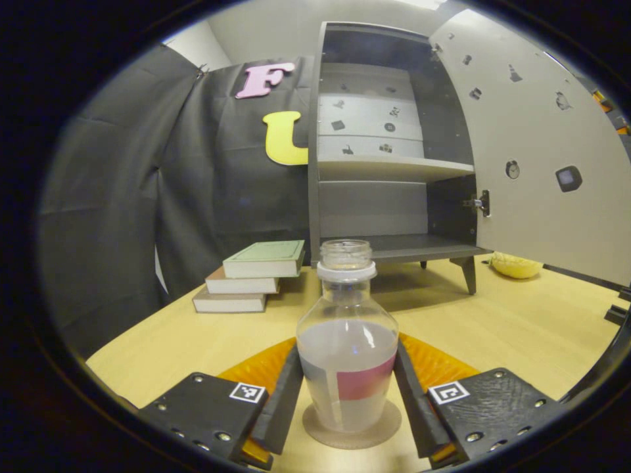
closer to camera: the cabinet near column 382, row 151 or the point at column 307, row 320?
The point at column 307, row 320
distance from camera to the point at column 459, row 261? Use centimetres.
40.3cm
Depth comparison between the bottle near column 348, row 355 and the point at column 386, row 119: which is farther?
The point at column 386, row 119
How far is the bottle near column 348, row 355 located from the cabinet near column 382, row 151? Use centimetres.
70.5cm
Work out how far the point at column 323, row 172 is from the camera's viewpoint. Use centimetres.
47.2cm
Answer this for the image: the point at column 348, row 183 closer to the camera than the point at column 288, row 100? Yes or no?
Yes
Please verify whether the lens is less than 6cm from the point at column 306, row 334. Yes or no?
No
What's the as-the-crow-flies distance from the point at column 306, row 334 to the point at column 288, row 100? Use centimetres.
110.4cm
